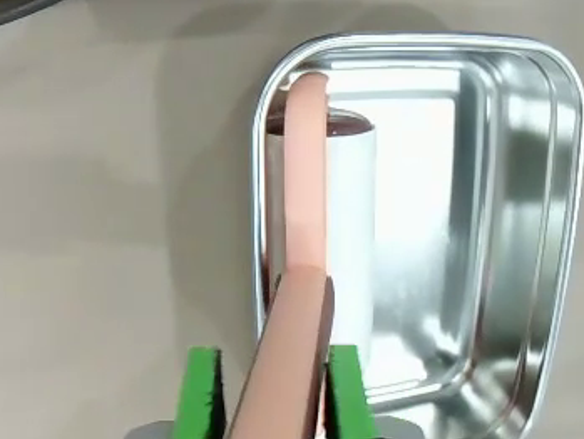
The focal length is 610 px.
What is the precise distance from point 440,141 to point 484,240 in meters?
0.051

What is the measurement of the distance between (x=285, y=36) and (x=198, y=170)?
0.208 ft

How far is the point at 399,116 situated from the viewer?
25.3cm

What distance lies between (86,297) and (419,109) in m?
0.162

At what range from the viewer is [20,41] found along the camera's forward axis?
20.7 cm

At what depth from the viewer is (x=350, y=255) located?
0.213 metres

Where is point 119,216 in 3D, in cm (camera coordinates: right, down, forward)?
(-6.9, -0.1, 23.7)

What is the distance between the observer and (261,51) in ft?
0.758

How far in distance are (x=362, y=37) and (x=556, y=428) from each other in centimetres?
28.6

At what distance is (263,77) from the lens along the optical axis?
0.769 feet

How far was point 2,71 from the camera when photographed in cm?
20.8

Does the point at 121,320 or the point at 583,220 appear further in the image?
the point at 583,220

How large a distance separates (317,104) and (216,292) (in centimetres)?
10.8

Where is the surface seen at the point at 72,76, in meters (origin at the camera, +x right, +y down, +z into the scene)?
(-0.083, -0.054, 0.216)

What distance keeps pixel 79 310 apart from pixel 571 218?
0.205 meters

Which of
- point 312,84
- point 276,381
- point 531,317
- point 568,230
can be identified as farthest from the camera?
point 531,317

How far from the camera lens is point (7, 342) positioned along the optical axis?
9.48 inches

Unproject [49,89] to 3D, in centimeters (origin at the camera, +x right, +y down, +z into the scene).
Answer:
(-9.2, -5.0, 21.5)

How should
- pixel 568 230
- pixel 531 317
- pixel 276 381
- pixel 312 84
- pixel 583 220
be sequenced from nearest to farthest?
pixel 276 381 → pixel 312 84 → pixel 568 230 → pixel 531 317 → pixel 583 220

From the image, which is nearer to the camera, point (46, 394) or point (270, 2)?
point (270, 2)

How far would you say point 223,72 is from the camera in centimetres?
23.0

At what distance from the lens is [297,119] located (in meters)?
0.180

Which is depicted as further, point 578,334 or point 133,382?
point 578,334
